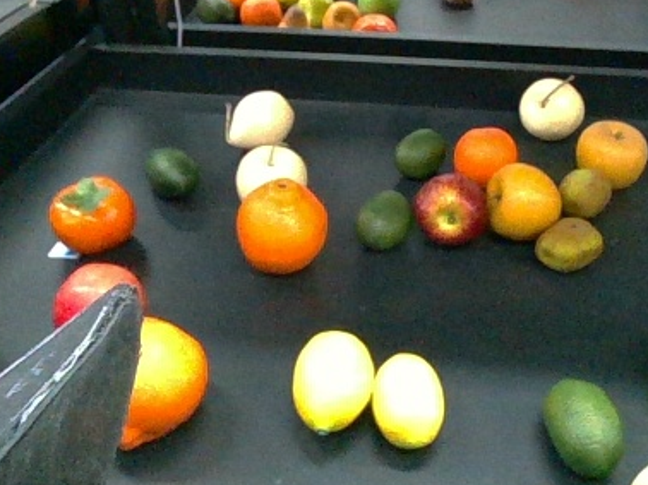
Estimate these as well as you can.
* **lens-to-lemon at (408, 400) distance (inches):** 21.4
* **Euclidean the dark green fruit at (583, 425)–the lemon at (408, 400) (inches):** 5.3
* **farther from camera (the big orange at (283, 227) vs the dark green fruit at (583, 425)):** big orange
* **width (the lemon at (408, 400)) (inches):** 2.4
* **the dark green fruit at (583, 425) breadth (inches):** 2.2
